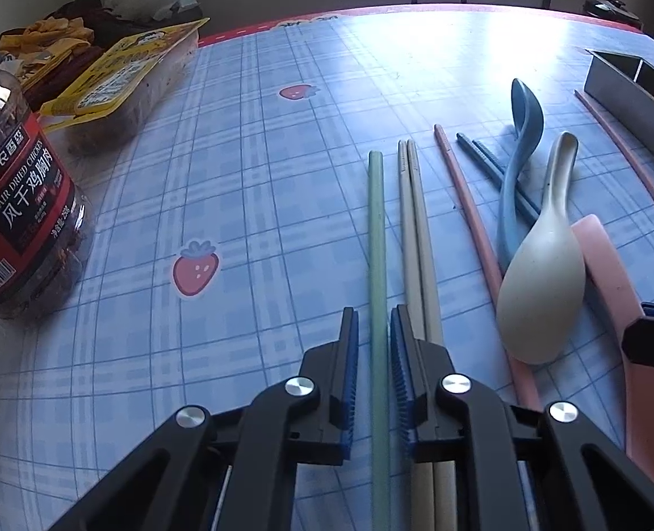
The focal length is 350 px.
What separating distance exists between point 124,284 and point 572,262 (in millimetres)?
202

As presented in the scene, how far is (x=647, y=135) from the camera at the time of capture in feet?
0.54

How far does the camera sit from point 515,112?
17.7 centimetres

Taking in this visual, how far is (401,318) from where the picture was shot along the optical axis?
112mm

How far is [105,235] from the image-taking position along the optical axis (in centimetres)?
17.8

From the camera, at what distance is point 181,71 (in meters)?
0.28

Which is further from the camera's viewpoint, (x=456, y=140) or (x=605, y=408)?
(x=456, y=140)

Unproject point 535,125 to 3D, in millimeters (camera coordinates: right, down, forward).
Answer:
(112, -75, 154)

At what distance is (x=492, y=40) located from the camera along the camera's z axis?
284 mm

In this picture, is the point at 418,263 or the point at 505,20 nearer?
the point at 418,263

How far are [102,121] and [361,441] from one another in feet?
0.84

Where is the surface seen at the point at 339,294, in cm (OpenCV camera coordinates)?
(0.5, 1.2, 14.1)

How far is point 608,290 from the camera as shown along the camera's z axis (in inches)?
4.14

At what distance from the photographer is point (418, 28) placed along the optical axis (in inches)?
12.12

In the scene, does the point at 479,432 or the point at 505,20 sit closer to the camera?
the point at 479,432

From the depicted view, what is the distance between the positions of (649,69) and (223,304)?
0.40m

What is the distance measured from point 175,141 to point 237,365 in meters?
0.17

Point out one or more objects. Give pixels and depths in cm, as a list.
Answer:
- green chopstick (378, 245): 15.2 cm
- checked table (258, 143): 20.5 cm
- blue spoon (522, 138): 15.5 cm
- pink chopstick (465, 189): 16.2 cm
- beige spoon (541, 279): 10.7 cm
